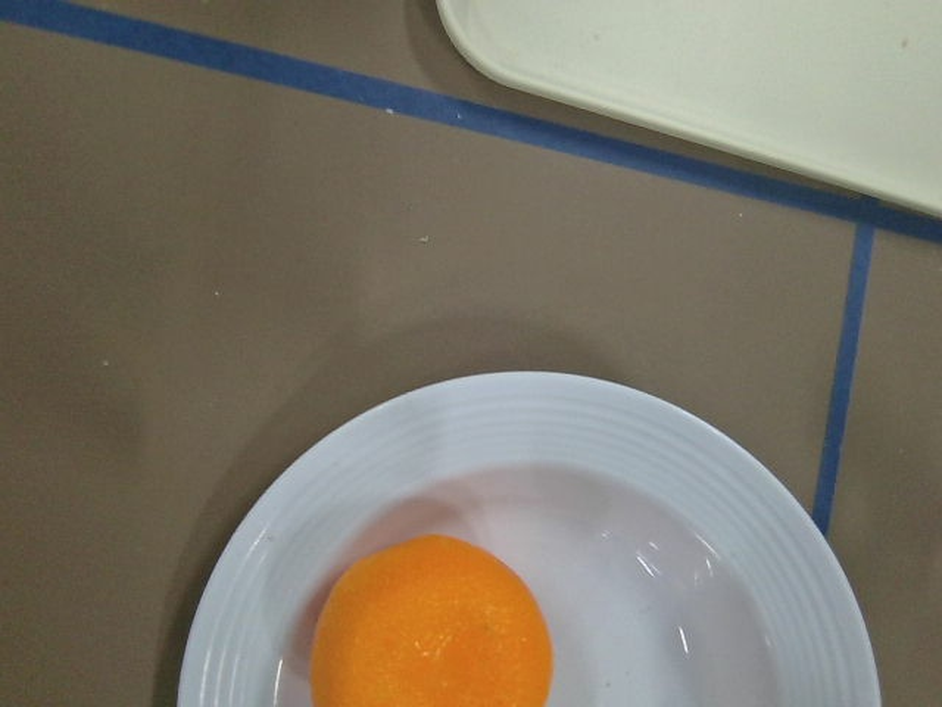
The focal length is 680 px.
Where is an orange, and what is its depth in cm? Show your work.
Position in the image: (430, 625)
Edges: (318, 620), (543, 620)
Span in the image = 543 - 318 = 225 px
Real span ≈ 7.3 cm
Distance from the camera = focal length × real span / span in the image = 680 × 7.3 / 225 = 22.1 cm
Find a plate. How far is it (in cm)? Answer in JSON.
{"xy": [685, 581], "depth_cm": 26.7}
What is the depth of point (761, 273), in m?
0.28
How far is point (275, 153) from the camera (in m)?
0.23
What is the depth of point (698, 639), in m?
0.27
